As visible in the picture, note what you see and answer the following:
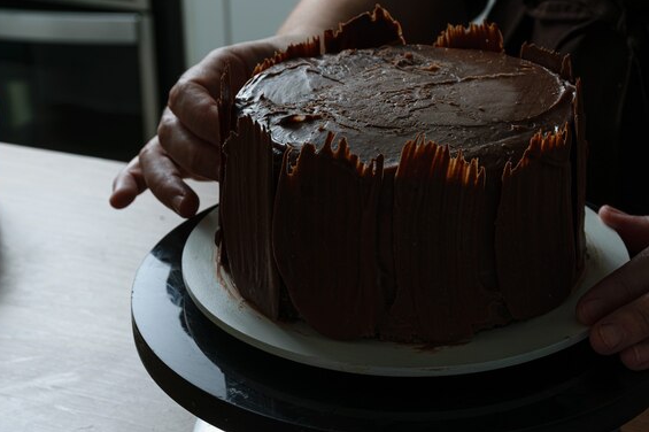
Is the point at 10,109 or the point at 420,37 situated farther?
the point at 10,109

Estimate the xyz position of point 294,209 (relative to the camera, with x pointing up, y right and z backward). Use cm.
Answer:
(0, -2, -73)

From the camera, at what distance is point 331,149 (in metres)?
0.70

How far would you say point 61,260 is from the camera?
3.79ft

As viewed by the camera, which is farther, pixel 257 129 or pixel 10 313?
pixel 10 313

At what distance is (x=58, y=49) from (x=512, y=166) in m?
1.97

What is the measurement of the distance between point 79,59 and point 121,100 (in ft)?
0.48

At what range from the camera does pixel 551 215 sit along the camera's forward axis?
756 mm

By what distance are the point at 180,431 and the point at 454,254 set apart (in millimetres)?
333

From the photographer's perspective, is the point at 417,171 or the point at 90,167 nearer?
the point at 417,171

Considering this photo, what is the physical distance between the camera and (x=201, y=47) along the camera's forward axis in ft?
7.75

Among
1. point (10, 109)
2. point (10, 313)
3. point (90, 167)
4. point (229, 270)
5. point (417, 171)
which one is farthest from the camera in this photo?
point (10, 109)

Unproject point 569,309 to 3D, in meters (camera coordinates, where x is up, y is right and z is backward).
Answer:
(-0.07, 0.19, -0.78)

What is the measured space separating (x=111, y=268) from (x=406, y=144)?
0.55 meters

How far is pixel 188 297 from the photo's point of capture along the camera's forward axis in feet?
2.71

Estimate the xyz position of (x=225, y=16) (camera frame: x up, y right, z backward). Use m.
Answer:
(0.47, -0.23, -2.30)

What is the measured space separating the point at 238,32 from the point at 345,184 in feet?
5.53

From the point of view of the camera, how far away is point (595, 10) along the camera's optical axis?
1231 mm

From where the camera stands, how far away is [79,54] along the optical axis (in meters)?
2.47

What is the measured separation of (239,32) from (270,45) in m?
1.22

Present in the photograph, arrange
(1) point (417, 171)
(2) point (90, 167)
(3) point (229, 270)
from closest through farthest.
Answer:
(1) point (417, 171)
(3) point (229, 270)
(2) point (90, 167)

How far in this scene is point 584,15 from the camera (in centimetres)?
124

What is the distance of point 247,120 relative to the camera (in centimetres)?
74
